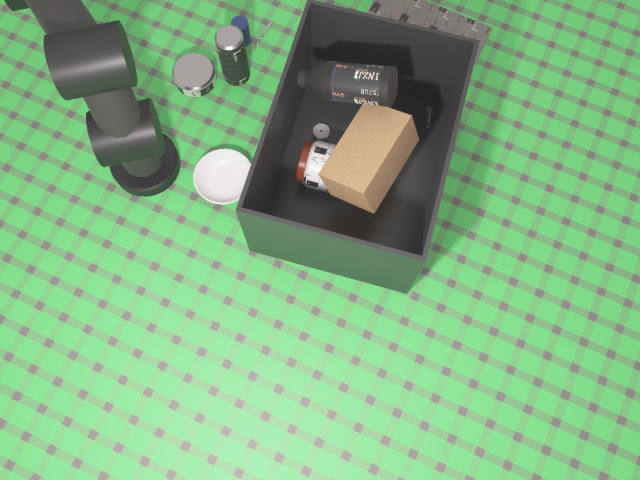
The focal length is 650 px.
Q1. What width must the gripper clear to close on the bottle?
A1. About 0.06 m

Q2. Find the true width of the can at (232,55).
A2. About 0.05 m

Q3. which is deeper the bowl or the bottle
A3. The bowl

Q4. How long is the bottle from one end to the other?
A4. About 0.17 m

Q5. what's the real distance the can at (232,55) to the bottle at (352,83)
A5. About 0.27 m

